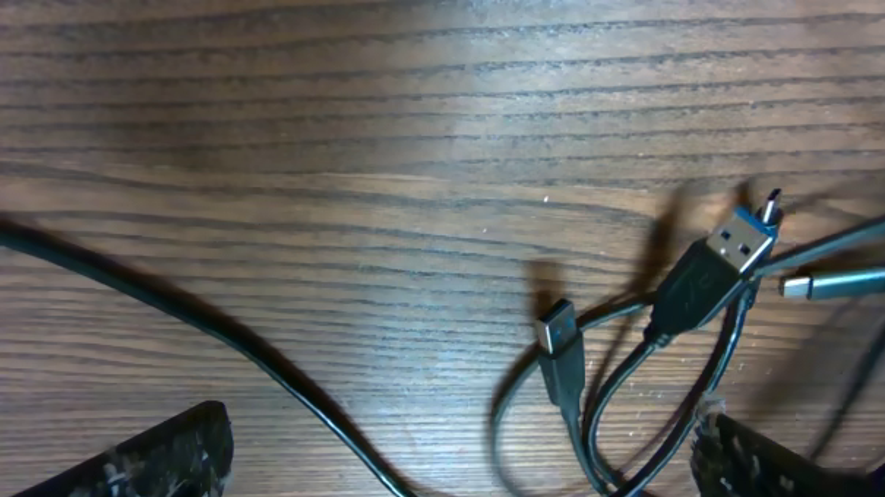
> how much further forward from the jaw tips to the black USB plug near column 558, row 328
Approx. 55 mm.
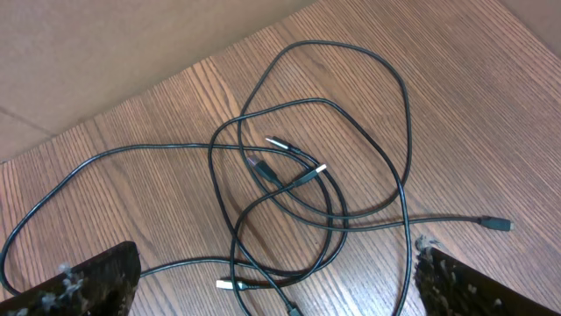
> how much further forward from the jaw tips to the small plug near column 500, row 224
Approx. 170 mm.
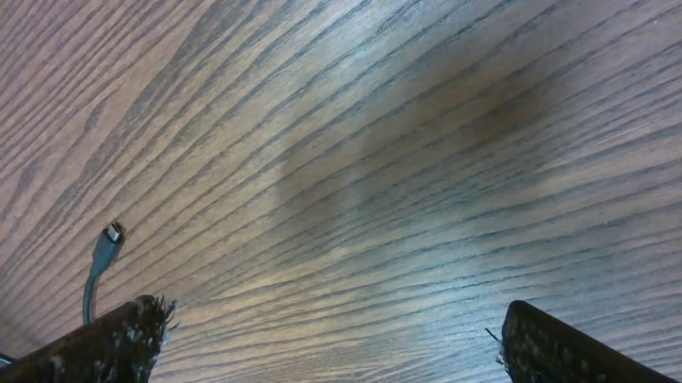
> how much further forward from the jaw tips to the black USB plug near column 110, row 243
Approx. 100 mm.
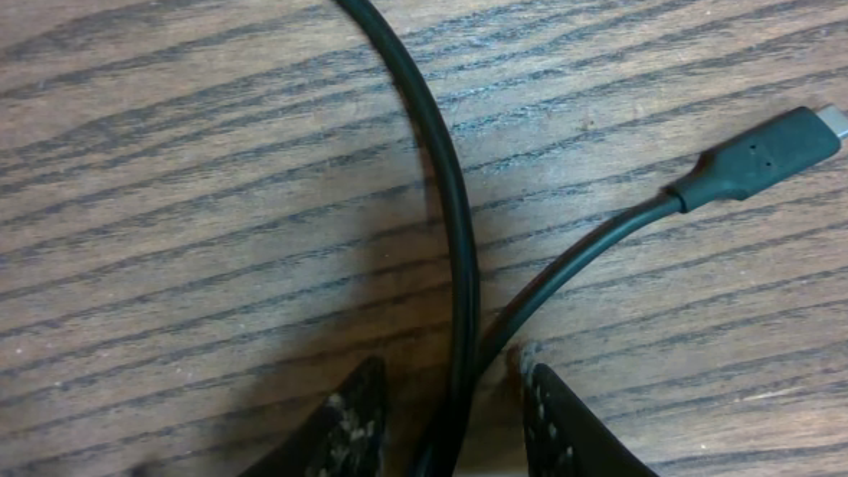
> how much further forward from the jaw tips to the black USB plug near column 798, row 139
Approx. 27 mm.
